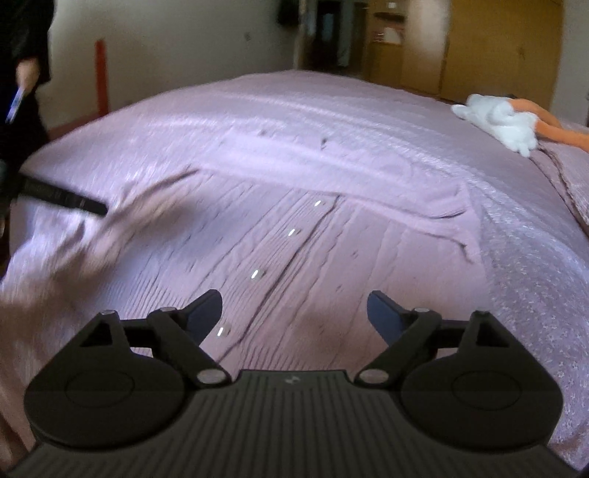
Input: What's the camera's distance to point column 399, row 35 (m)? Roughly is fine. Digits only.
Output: 2.15
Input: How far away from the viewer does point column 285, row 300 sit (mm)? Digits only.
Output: 258
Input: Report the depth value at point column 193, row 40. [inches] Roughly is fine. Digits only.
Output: 69
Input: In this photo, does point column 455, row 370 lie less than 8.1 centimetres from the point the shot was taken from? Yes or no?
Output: Yes
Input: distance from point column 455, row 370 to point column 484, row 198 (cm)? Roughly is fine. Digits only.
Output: 51
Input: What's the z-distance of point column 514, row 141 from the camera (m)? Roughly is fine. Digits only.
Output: 0.73
